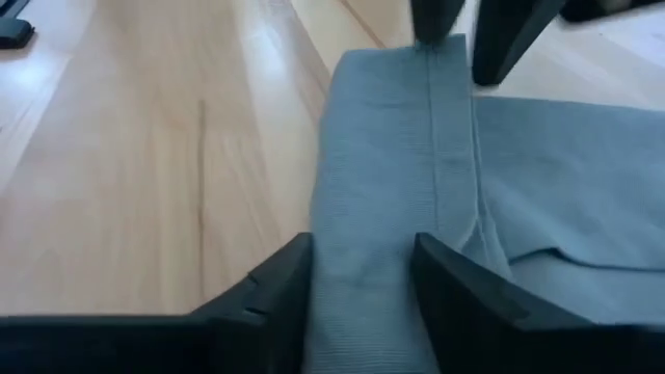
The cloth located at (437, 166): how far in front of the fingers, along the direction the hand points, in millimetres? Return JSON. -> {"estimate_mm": 25}
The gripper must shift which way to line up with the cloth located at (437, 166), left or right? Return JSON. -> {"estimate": "right"}
